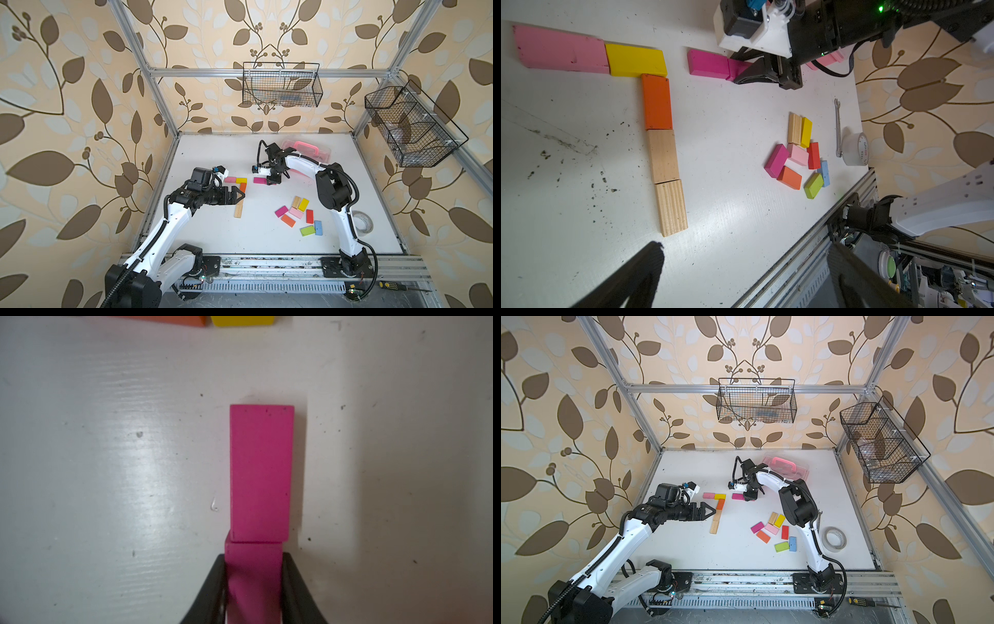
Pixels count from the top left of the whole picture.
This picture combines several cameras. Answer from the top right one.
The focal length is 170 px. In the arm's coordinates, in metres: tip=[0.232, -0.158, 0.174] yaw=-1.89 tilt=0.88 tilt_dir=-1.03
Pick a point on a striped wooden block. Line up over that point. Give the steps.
Striped wooden block: at (672, 208)
Spot straight below the gripper: (672, 213)
Offset right in the picture: about 0.001 m
Offset up in the picture: about 0.004 m
Picture right, in the arm's axes = (cos(yaw), sin(yaw)) = (cos(-1.89), sin(-1.89)) = (-0.314, -0.949)
Picture up, in the arm's axes = (-sin(yaw), cos(yaw)) = (0.949, -0.314)
Move = offset right * picture right + offset up * picture up = 0.001 * (-0.314, -0.949) + 0.004 * (0.949, -0.314) = (0.003, -0.002) m
Goal = tip + move = (0.232, -0.158) + (0.003, -0.002) = (0.235, -0.160) m
Distance to move = sqrt(0.003^2 + (-0.002)^2) = 0.004 m
Lined up before moving (within 0.02 m)? 0.004 < 0.02, so yes
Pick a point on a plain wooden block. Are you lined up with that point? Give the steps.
Plain wooden block: at (662, 156)
Spot straight below the gripper: (672, 213)
Offset right in the picture: about -0.015 m
Offset up in the picture: about 0.064 m
Picture right, in the arm's axes = (cos(yaw), sin(yaw)) = (cos(-1.89), sin(-1.89)) = (-0.314, -0.949)
Picture up, in the arm's axes = (-sin(yaw), cos(yaw)) = (0.949, -0.314)
Move = offset right * picture right + offset up * picture up = -0.015 * (-0.314, -0.949) + 0.064 * (0.949, -0.314) = (0.065, -0.006) m
Goal = tip + move = (0.232, -0.158) + (0.065, -0.006) = (0.297, -0.164) m
Distance to move = sqrt(0.065^2 + (-0.006)^2) = 0.065 m
Lined up (within 0.02 m)? 0.065 >= 0.02, so no
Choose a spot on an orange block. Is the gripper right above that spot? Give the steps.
Orange block: at (657, 103)
Spot straight below the gripper: (672, 213)
Offset right in the picture: about -0.025 m
Offset up in the picture: about 0.121 m
Picture right, in the arm's axes = (cos(yaw), sin(yaw)) = (cos(-1.89), sin(-1.89)) = (-0.314, -0.949)
Picture up, in the arm's axes = (-sin(yaw), cos(yaw)) = (0.949, -0.314)
Move = offset right * picture right + offset up * picture up = -0.025 * (-0.314, -0.949) + 0.121 * (0.949, -0.314) = (0.123, -0.014) m
Goal = tip + move = (0.232, -0.158) + (0.123, -0.014) = (0.355, -0.172) m
Distance to move = sqrt(0.123^2 + (-0.014)^2) = 0.124 m
Lined up (within 0.02 m)? 0.124 >= 0.02, so no
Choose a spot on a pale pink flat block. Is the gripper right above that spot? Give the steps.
Pale pink flat block: at (561, 49)
Spot straight below the gripper: (672, 213)
Offset right in the picture: about -0.108 m
Offset up in the picture: about 0.149 m
Picture right, in the arm's axes = (cos(yaw), sin(yaw)) = (cos(-1.89), sin(-1.89)) = (-0.314, -0.949)
Picture up, in the arm's axes = (-sin(yaw), cos(yaw)) = (0.949, -0.314)
Move = offset right * picture right + offset up * picture up = -0.108 * (-0.314, -0.949) + 0.149 * (0.949, -0.314) = (0.175, 0.056) m
Goal = tip + move = (0.232, -0.158) + (0.175, 0.056) = (0.407, -0.102) m
Distance to move = sqrt(0.175^2 + 0.056^2) = 0.184 m
Lined up (within 0.02 m)? 0.184 >= 0.02, so no
